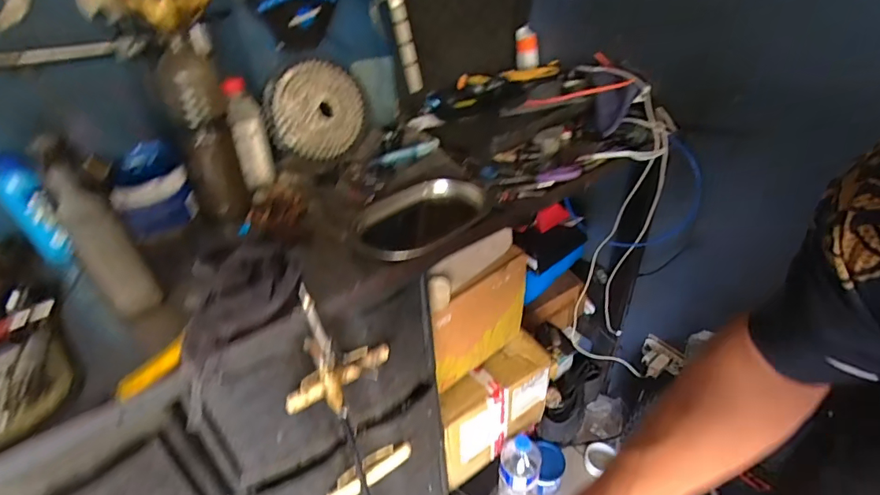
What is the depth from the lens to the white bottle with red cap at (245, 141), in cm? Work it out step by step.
Edges: (232, 76), (265, 188)
Real size across the line of sight ≈ 19.2 cm
Size in pixels = √((265 - 232)² + (188 - 76)²) = 117 px
Focal length ≈ 460 px
Depth = focal length × real size / size in pixels = 460 × 19.2 / 117 = 75.5 cm
